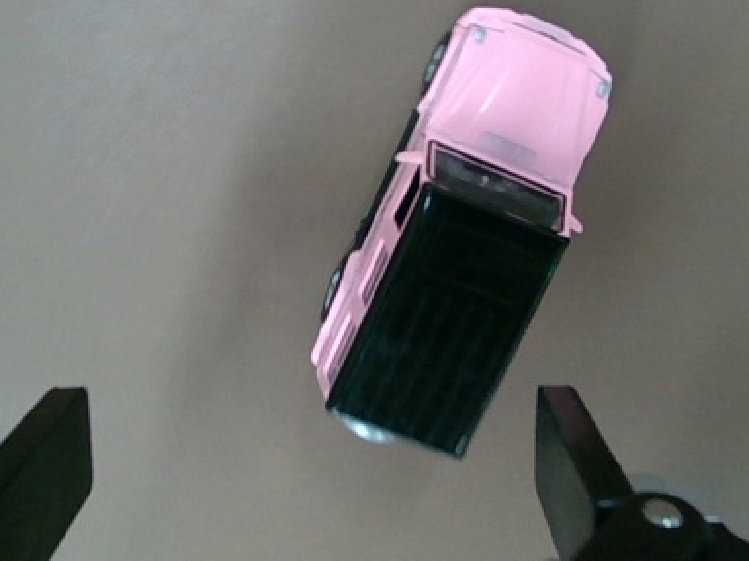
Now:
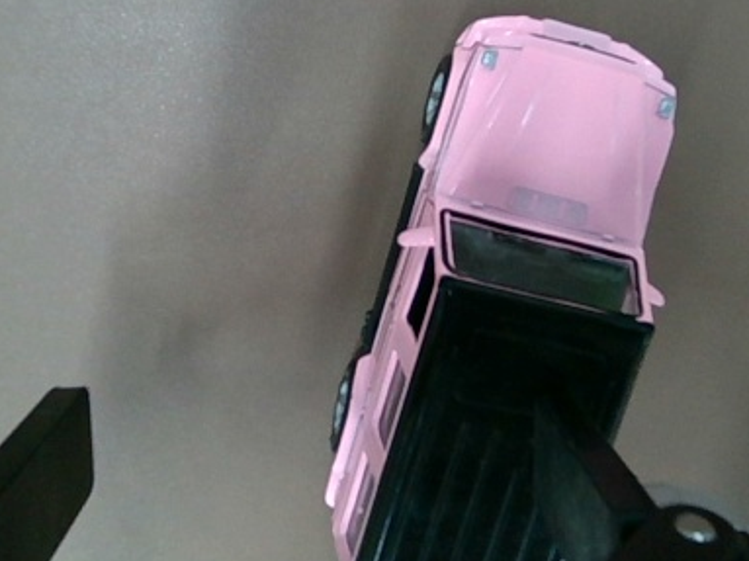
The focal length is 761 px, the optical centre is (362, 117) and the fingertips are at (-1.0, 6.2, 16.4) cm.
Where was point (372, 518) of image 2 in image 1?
[350, 353]
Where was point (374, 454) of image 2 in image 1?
[357, 311]
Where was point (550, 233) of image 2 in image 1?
[506, 168]
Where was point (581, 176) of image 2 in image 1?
[534, 131]
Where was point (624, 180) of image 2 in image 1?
[565, 138]
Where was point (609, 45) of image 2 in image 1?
[568, 39]
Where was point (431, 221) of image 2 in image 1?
[421, 147]
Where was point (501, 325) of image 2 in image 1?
[462, 222]
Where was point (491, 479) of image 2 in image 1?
[440, 332]
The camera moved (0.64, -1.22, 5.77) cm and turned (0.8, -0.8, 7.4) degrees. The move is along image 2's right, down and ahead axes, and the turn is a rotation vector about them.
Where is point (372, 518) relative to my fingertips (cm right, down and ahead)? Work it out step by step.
Same point in image 1: (350, 353)
Lens distortion: small
With the camera's turn undone = (350, 353) rotated by (-0.8, 0.8, -7.4) degrees = (392, 364)
Parallax in y = 364 - 518 = -154 px
Pixels from centre = 364 - 117 = 247 px
Depth = (focal length × move down - pixels from centre × move ahead) / parallax = (761 × (-1.22) - 247 × 5.77) / (-154) = (-928.42 - 1425.19) / (-154) = -2353.61 / (-154) = 15.3 cm
Right of the camera = (x - centre x) × depth / focal length = (372 - 362) × 15.3 / 761 = 0.2 cm
Down from the camera = (y - centre y) × depth / focal length = (518 - 117) × 15.3 / 761 = 8.1 cm
From the fingertips = (right, down, depth) - fingertips = (0.2, 8.1, 15.3) - (-1.0, 6.2, 16.4) = (1.2, 1.9, -1.1) cm
Between the fingers? no
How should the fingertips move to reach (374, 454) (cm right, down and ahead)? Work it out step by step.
Same point in image 1: (357, 311)
Lens distortion: small
With the camera's turn undone = (357, 311) rotated by (-0.8, 0.8, -7.4) degrees = (393, 321)
Parallax in y = 321 - 454 = -133 px
Pixels from centre = 321 - 117 = 204 px
Depth = (focal length × move down - pixels from centre × move ahead) / parallax = (761 × (-1.22) - 204 × 5.77) / (-133) = (-928.42 - 1177.08) / (-133) = -2105.5 / (-133) = 15.8 cm
Right of the camera = (x - centre x) × depth / focal length = (374 - 362) × 15.8 / 761 = 0.2 cm
Down from the camera = (y - centre y) × depth / focal length = (454 - 117) × 15.8 / 761 = 7.0 cm
From the fingertips = (right, down, depth) - fingertips = (0.2, 7.0, 15.8) - (-1.0, 6.2, 16.4) = (1.2, 0.8, -0.6) cm
Between the fingers? yes
